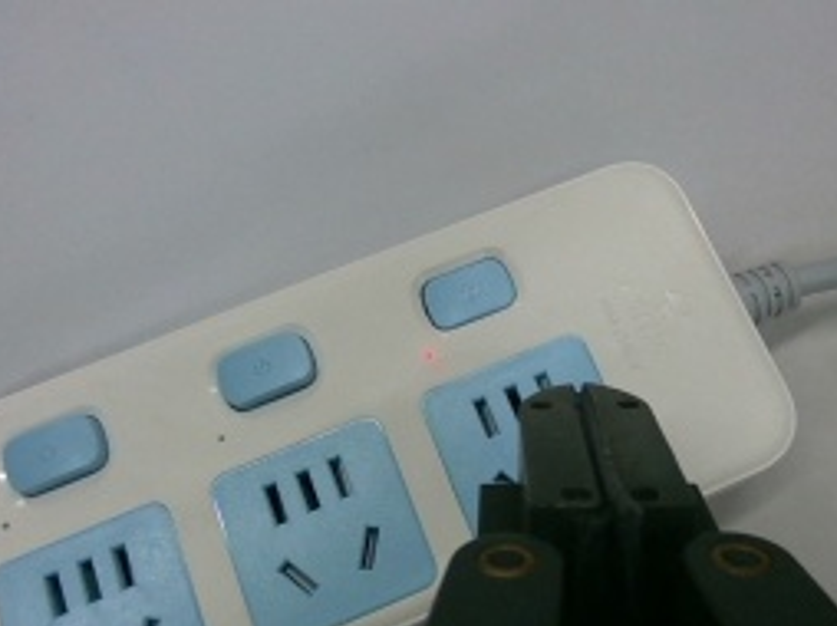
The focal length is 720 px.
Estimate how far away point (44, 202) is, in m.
0.180
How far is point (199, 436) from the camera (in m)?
0.136
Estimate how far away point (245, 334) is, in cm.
14.1
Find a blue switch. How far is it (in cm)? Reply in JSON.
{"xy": [51, 453], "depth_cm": 13.2}
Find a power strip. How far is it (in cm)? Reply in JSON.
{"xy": [192, 512], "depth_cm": 13.2}
